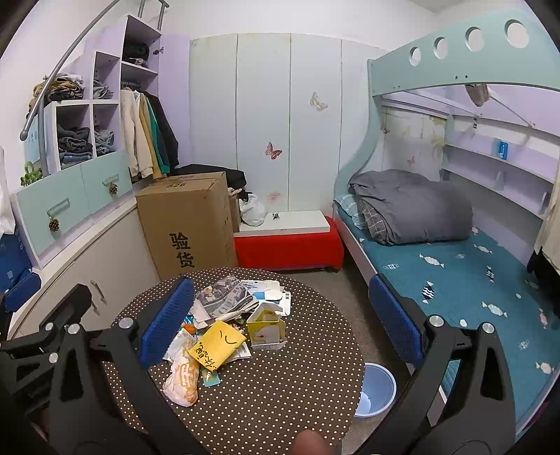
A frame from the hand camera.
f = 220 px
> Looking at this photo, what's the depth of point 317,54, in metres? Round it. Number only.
1.3
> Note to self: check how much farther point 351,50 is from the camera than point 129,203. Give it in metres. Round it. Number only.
0.3
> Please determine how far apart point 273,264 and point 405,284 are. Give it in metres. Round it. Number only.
0.9
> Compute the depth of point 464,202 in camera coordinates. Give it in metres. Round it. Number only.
1.1
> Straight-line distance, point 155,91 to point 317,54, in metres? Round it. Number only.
1.3
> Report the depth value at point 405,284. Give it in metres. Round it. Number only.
0.9
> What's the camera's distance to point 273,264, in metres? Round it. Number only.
1.5
